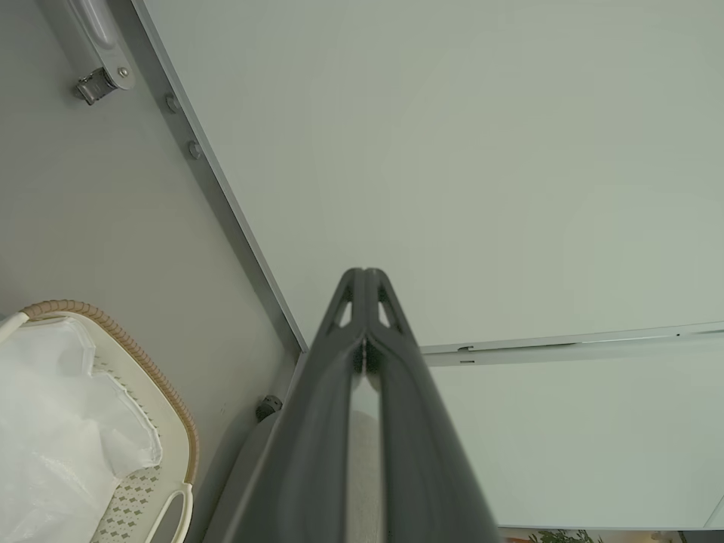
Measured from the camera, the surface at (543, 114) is 58.8 cm away.
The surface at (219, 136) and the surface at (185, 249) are 23.3 cm apart.
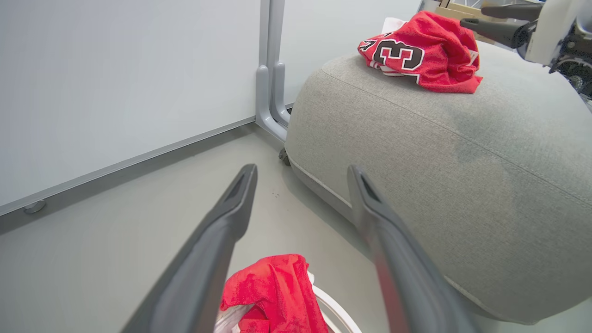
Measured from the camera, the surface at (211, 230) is 7.4 cm away.
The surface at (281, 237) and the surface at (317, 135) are 25.0 cm apart.
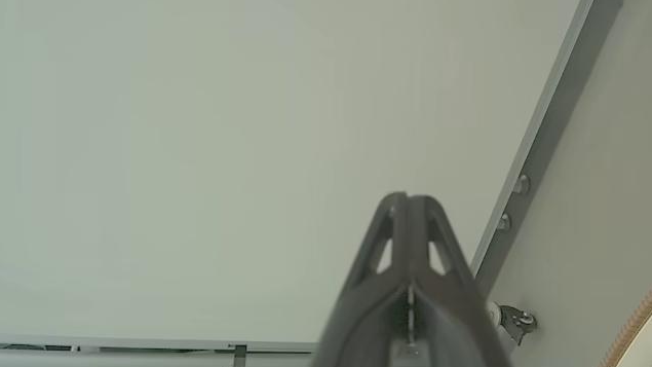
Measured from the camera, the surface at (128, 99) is 72.4 cm away.
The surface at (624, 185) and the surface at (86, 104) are 75.2 cm apart.
